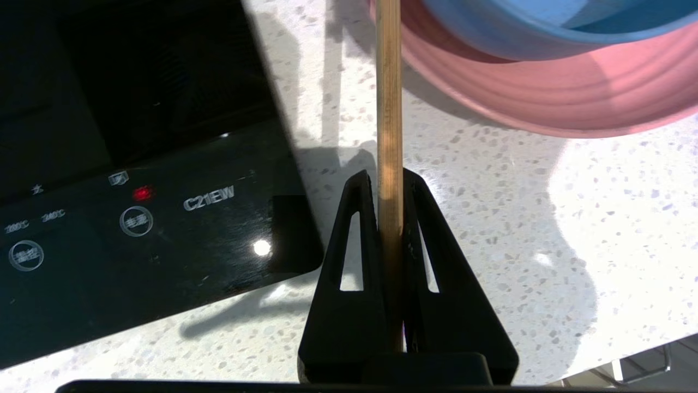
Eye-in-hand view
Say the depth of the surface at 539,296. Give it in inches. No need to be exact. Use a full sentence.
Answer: The camera sees the surface at 539,296 at a depth of 6 inches.
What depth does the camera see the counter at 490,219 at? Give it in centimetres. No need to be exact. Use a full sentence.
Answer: Relative to the camera, the counter at 490,219 sits at a depth of 16 centimetres.
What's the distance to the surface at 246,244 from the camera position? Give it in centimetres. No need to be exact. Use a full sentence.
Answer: Measured from the camera, the surface at 246,244 is 15 centimetres away.
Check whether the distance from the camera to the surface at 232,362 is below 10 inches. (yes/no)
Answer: yes
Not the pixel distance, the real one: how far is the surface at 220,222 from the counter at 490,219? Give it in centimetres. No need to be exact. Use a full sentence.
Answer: In the real scene, the surface at 220,222 and the counter at 490,219 are separated by 12 centimetres, point to point.
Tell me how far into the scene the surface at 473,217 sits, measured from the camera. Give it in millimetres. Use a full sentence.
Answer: The distance between the lens and the surface at 473,217 is 158 millimetres.
